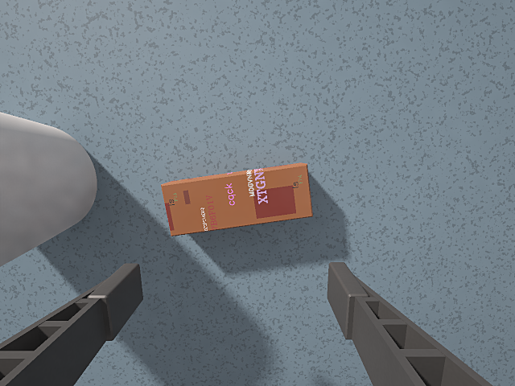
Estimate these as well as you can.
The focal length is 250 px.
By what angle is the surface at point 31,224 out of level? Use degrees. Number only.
85
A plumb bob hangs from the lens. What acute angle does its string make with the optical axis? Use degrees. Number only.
9
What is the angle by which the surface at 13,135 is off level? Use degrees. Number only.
85
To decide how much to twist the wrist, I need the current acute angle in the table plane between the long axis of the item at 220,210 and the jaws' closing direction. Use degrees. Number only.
8
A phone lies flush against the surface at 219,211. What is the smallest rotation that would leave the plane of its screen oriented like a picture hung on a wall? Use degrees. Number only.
90
